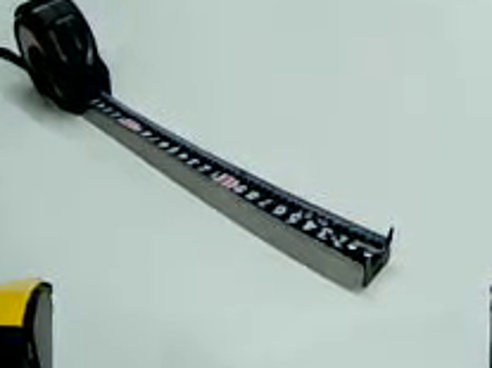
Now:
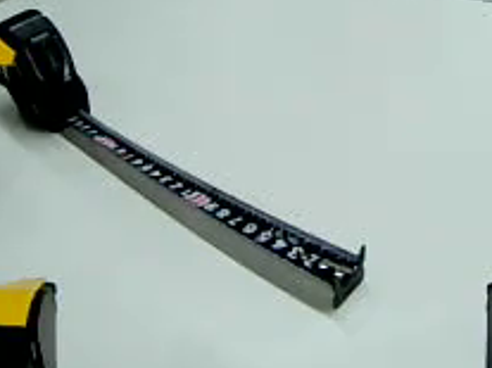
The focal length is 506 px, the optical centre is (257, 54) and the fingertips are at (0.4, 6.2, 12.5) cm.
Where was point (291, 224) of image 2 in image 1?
[319, 206]
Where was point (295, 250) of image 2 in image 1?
[325, 231]
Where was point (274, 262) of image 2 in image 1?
[303, 242]
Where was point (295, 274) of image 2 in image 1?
[325, 253]
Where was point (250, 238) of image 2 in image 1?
[280, 219]
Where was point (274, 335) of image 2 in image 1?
[294, 319]
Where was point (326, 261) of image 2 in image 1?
[355, 242]
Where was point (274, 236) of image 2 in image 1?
[304, 217]
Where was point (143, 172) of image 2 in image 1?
[170, 154]
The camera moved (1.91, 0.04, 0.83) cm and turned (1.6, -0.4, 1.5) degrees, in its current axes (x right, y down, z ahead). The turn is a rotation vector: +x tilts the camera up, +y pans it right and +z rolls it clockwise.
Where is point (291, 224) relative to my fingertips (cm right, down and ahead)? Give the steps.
Same point in image 1: (319, 206)
Lens distortion: small
Corrected for the turn = (319, 206) rotated by (-1.6, 0.4, -1.5) degrees = (327, 220)
Disparity in x = 327 - 291 = 36 px
Pixels from centre = 327 - 257 = 70 px
Depth = (focal length · move right - pixels from centre · move ahead) / disparity = (506 · 1.91 - 70 · 0.83) / 36 = (966.46 - 58.1) / 36 = 908.36 / 36 = 25.2 cm
Right of the camera ≈ 1.7 cm
Down from the camera ≈ 8.8 cm
Offset = (right, down, depth) - fingertips = (1.7, 8.8, 25.2) - (0.4, 6.2, 12.5) = (1.3, 2.6, 12.7) cm
Between the fingers? no
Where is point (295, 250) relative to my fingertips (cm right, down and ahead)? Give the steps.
Same point in image 1: (325, 231)
Lens distortion: noticeable, but triangulation still works here
Corrected for the turn = (325, 231) rotated by (-1.6, 0.4, -1.5) degrees = (334, 245)
Disparity in x = 334 - 295 = 39 px
Pixels from centre = 334 - 257 = 77 px
Depth = (focal length · move right - pixels from centre · move ahead) / disparity = (506 · 1.91 - 77 · 0.83) / 39 = (966.46 - 63.91) / 39 = 902.55 / 39 = 23.1 cm
Right of the camera ≈ 1.8 cm
Down from the camera ≈ 9.4 cm
Offset = (right, down, depth) - fingertips = (1.8, 9.4, 23.1) - (0.4, 6.2, 12.5) = (1.4, 3.2, 10.6) cm
Between the fingers? no
